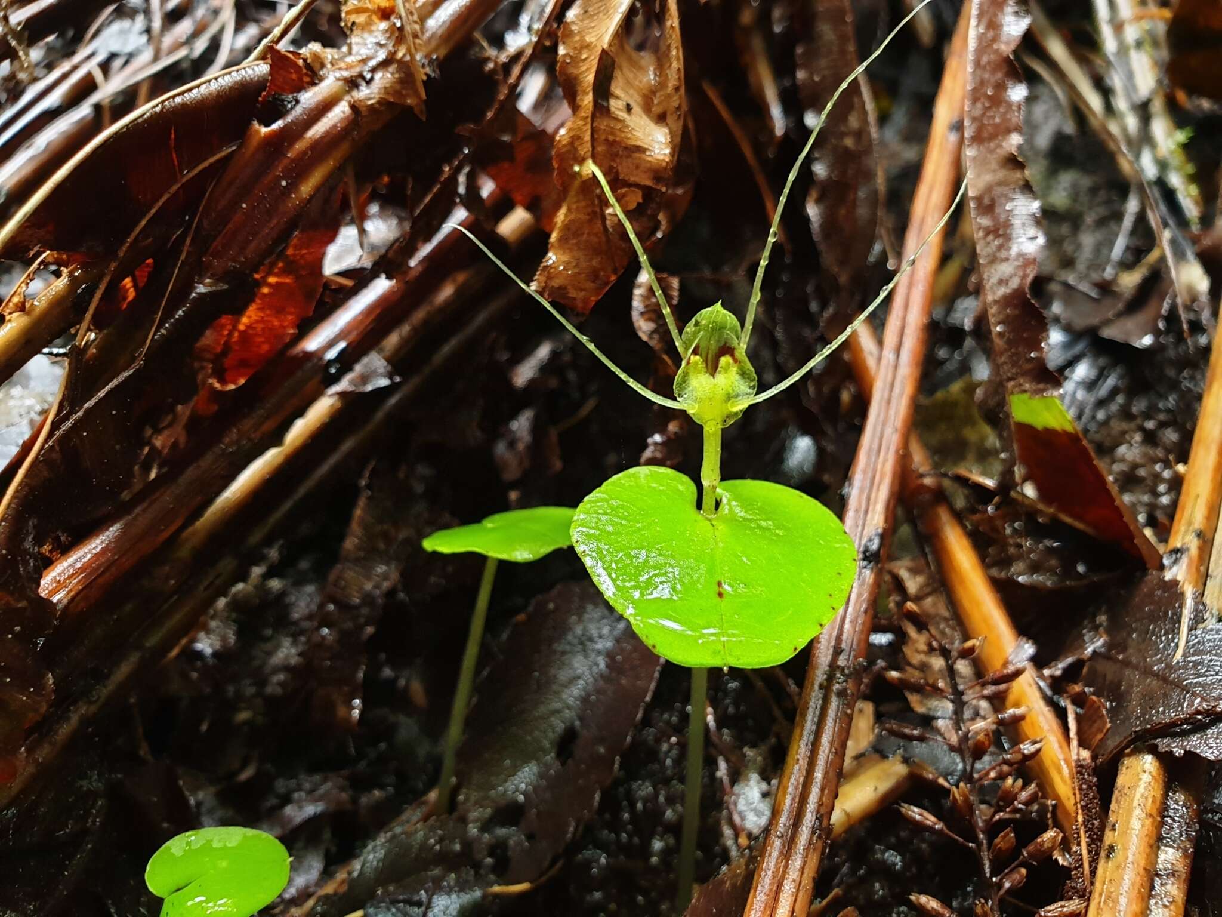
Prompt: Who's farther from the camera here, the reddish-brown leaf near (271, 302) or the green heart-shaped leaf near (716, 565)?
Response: the reddish-brown leaf

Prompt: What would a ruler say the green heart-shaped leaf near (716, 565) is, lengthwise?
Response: 2.3 cm

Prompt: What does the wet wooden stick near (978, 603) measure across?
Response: 0.5 cm

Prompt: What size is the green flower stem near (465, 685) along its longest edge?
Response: 3.1 cm

